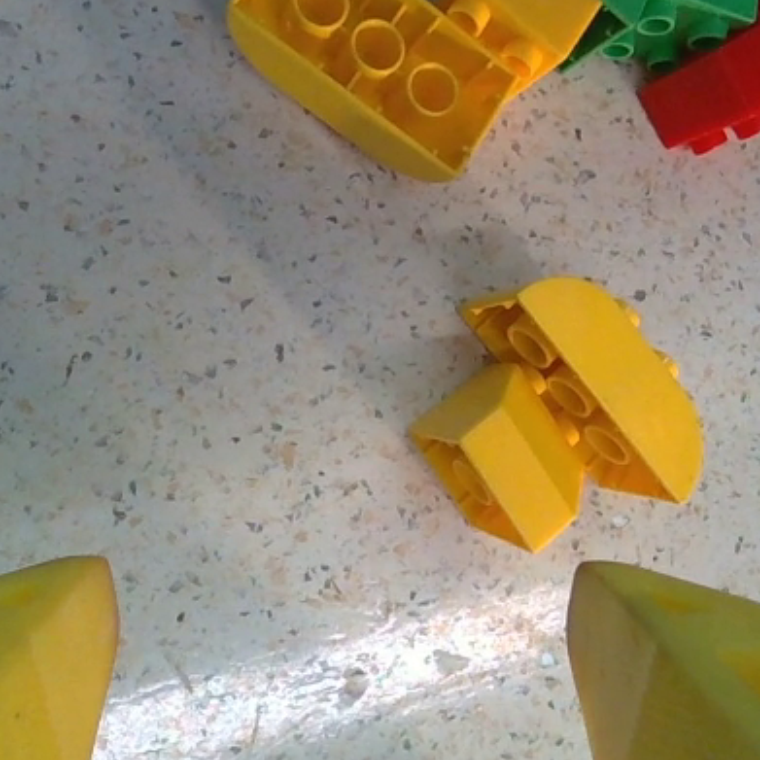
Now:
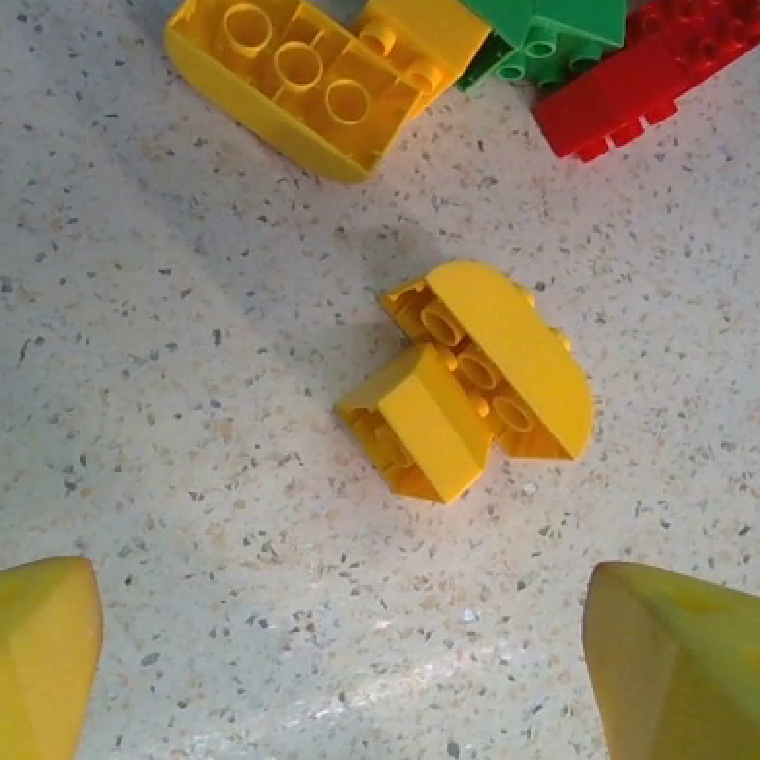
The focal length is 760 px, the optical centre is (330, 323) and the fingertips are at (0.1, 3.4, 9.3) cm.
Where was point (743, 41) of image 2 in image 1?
out of view
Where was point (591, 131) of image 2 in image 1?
[710, 120]
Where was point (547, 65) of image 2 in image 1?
[661, 42]
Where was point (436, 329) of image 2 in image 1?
[524, 348]
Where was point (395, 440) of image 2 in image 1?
[475, 475]
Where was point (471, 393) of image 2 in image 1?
[559, 418]
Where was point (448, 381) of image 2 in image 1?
[534, 406]
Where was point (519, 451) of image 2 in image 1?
[611, 483]
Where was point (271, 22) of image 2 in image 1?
out of view
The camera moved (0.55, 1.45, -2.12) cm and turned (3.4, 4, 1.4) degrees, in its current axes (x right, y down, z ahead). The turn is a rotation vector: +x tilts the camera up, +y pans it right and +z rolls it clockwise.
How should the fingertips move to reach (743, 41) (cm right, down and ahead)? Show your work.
In image 1: out of view, so can't triangulate
Depth ≈ 25.2 cm
Right of the camera ≈ 13.9 cm
Down from the camera ≈ -9.5 cm
Offset = (right, down, depth) − fingertips = (13.9, -9.5, 25.2) − (0.1, 3.4, 9.3) = (13.8, -12.9, 15.9) cm
Between the fingers? no
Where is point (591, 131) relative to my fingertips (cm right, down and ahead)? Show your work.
In image 1: (710, 120)
Lens distortion: small
With the camera's turn undone = (710, 120) rotated by (-3.4, -4, -1.4) degrees = (637, 165)
Shift in x = 637 − 591 = 46 px
Pixels from centre = 637 − 330 = 307 px
Depth = (focal length × move right − pixels from centre × move ahead) ÷ shift = (760 × 0.55 − 307 × (-2.12)) ÷ 46 = (418 − (-650.84)) ÷ 46 = 1068.84 ÷ 46 = 23.2 cm
Right of the camera = (x − centre x) × depth ÷ focal length = (591 − 330) × 23.2 ÷ 760 = 8.0 cm
Down from the camera = (y − centre y) × depth ÷ focal length = (131 − 323) × 23.2 ÷ 760 = -5.9 cm
Offset = (right, down, depth) − fingertips = (8.0, -5.9, 23.2) − (0.1, 3.4, 9.3) = (7.9, -9.3, 13.9) cm
Between the fingers? no
